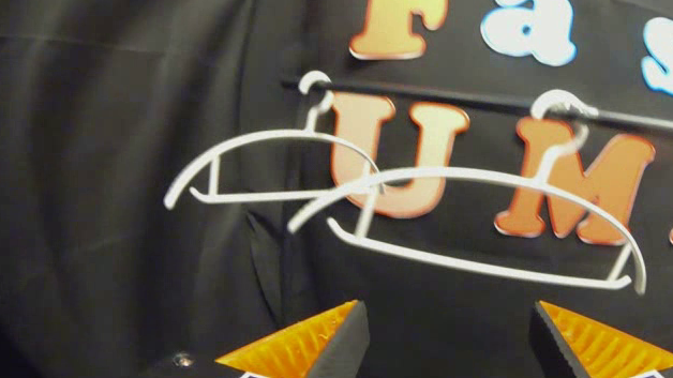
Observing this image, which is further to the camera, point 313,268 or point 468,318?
point 313,268

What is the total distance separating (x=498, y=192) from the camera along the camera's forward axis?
0.723 m

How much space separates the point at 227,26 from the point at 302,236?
670mm

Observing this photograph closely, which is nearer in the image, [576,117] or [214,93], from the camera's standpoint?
[576,117]

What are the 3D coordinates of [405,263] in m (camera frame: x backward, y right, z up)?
(-0.862, 0.169, -0.223)

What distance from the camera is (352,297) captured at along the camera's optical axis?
0.969 metres

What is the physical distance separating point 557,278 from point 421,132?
540 mm

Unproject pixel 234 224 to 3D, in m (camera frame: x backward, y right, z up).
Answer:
(-0.909, -0.285, -0.112)

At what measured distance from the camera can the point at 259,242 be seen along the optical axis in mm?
947

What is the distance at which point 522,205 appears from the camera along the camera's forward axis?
702 millimetres

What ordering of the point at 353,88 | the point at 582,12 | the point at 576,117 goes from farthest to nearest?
the point at 582,12
the point at 353,88
the point at 576,117

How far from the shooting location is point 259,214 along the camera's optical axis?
94.5 cm

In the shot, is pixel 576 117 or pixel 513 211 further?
pixel 513 211

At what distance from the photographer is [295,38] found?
820 mm

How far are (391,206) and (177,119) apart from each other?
543 millimetres

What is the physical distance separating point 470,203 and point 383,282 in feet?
1.150

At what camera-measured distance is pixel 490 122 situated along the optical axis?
682 millimetres

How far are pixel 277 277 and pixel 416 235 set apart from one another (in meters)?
0.449

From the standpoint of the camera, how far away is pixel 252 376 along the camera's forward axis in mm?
92

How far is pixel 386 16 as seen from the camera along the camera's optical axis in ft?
2.304

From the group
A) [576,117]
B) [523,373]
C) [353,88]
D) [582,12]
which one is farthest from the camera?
[523,373]

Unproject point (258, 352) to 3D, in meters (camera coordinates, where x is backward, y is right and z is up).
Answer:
(-0.113, -0.034, -0.068)

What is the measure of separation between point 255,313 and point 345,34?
895 millimetres
